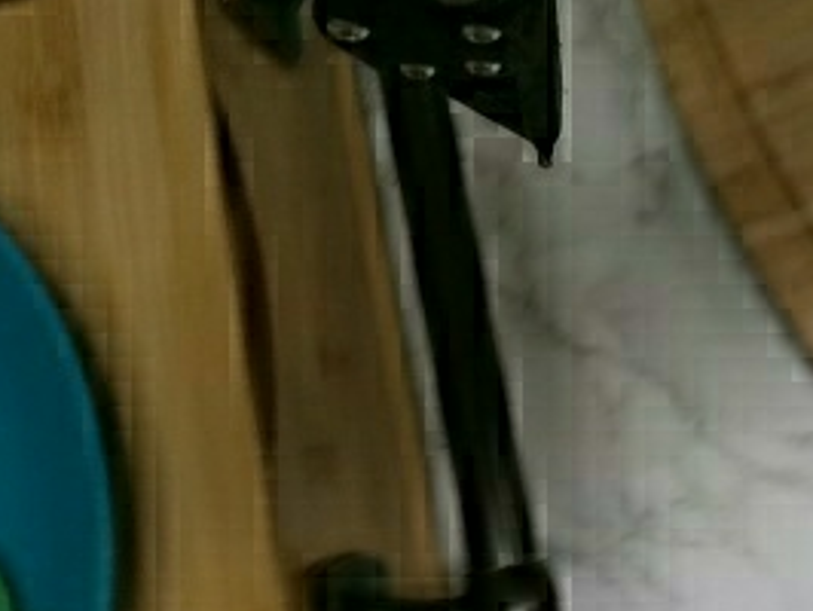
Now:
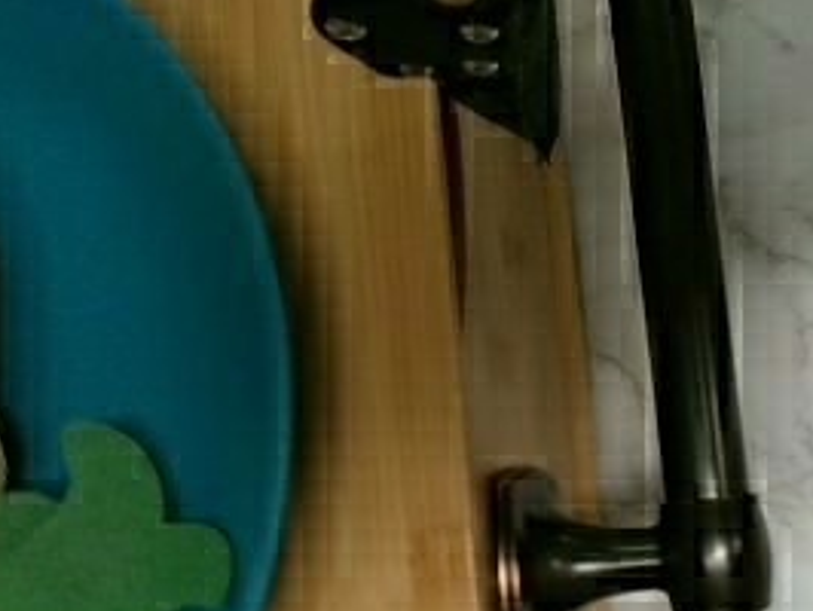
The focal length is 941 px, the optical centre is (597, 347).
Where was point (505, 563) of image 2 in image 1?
out of view
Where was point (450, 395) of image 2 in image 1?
[259, 497]
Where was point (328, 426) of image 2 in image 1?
[155, 533]
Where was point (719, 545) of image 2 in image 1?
[517, 606]
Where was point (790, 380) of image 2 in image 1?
[604, 457]
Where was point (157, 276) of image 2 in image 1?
[2, 416]
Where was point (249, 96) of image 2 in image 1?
[79, 256]
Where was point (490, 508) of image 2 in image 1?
[313, 594]
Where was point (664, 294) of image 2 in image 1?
[457, 394]
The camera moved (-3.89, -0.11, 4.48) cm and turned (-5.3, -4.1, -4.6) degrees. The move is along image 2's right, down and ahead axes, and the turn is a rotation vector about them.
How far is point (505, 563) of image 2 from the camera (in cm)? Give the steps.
In image 1: out of view, so can't triangulate
Depth ≈ 21.9 cm
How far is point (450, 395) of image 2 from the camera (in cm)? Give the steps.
In image 1: (259, 497)
Lens distortion: small
Corrected for the turn = (259, 497) rotated by (5.3, 4.1, 4.6) degrees = (329, 383)
Shift in x = 329 - 450 = -121 px
Pixels from centre = 329 - 597 = -268 px
Depth = (focal length * move right - pixels from centre * move ahead) / shift = (941 * (-3.89) - (-268) * 4.48) / (-121) = (-3660.49 - (-1200.64)) / (-121) = -2459.85 / (-121) = 20.3 cm
